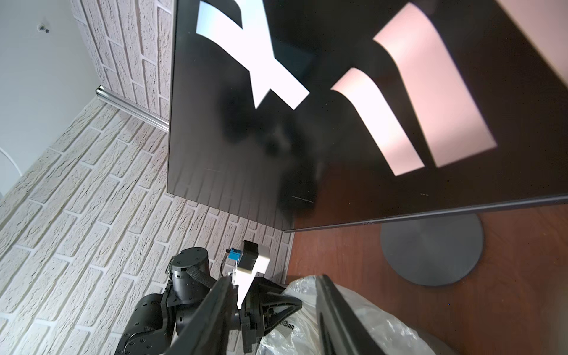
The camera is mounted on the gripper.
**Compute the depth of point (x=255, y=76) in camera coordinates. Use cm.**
14cm

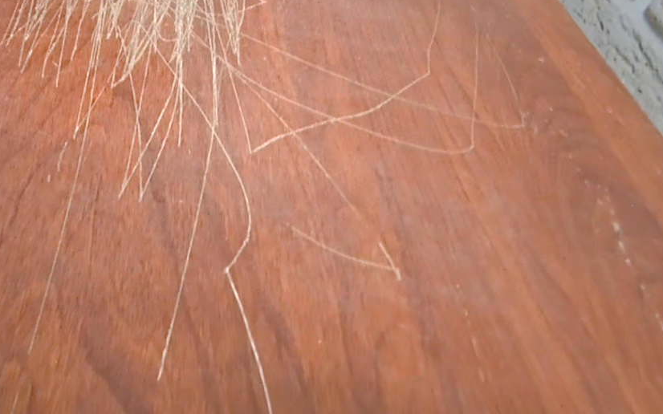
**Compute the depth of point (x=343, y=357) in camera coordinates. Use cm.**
18cm

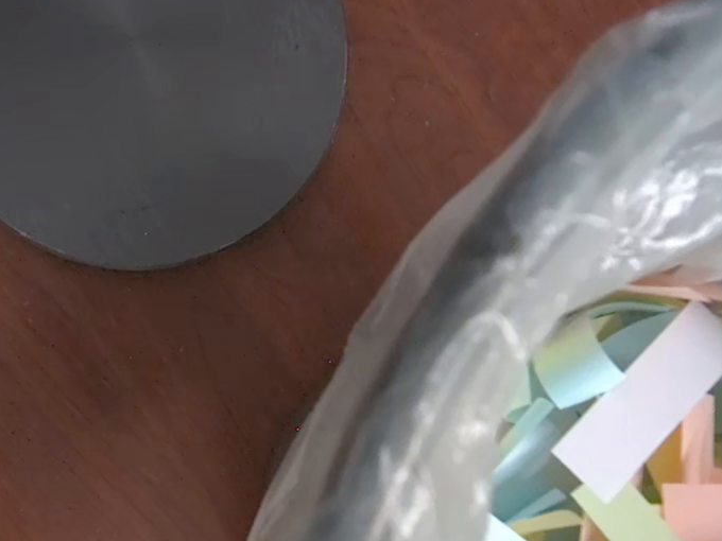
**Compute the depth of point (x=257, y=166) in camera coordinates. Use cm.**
32cm

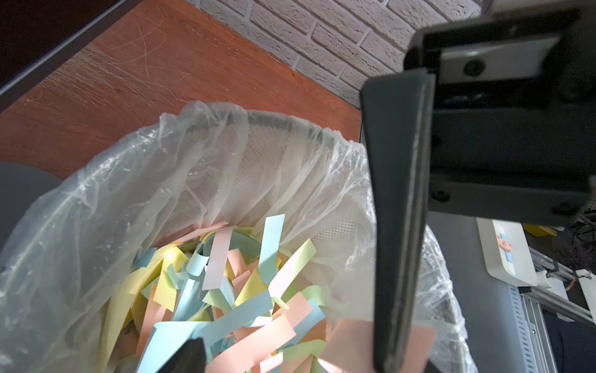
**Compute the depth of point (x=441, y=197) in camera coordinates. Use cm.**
11cm

